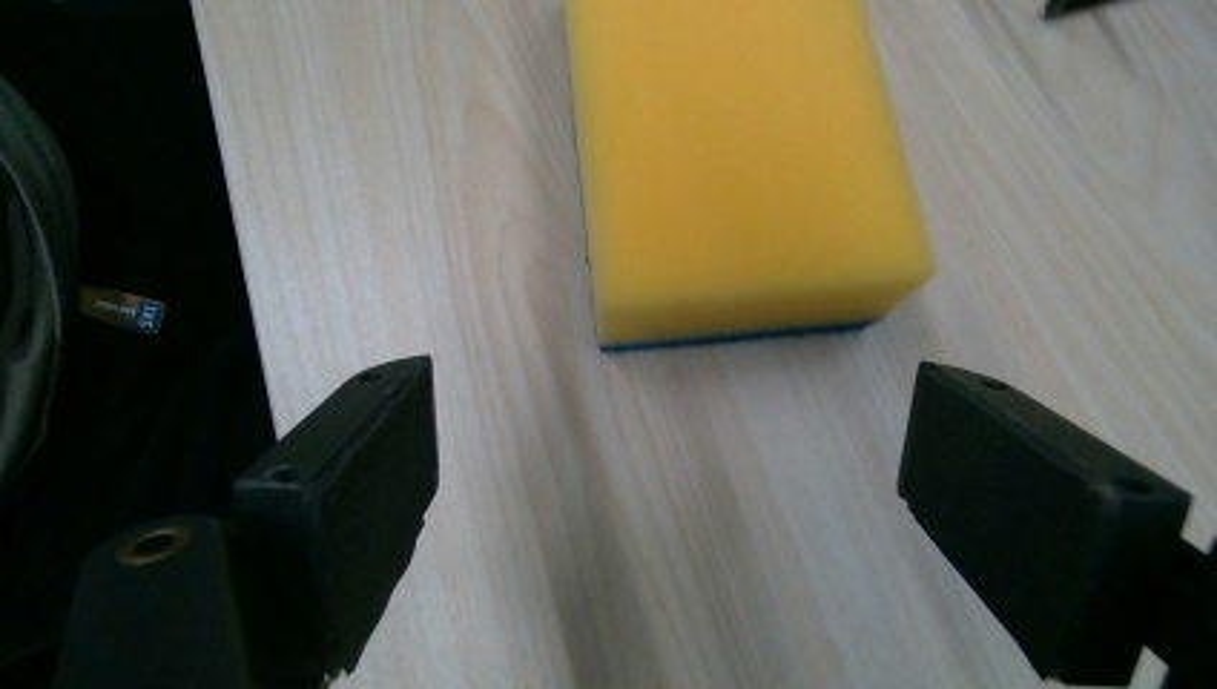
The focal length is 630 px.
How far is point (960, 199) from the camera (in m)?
0.167
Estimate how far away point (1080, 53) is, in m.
0.180
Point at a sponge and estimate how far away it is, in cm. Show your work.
Pixel: (733, 159)
Edges: (580, 176), (900, 145)
Span in the image = sqrt((900 - 580)**2 + (176 - 145)**2) = 321 px
True span ~ 6.8 cm
Distance from the camera = focal length * true span / span in the image = 630 * 6.8 / 321 = 13.3 cm
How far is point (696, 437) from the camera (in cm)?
14.9
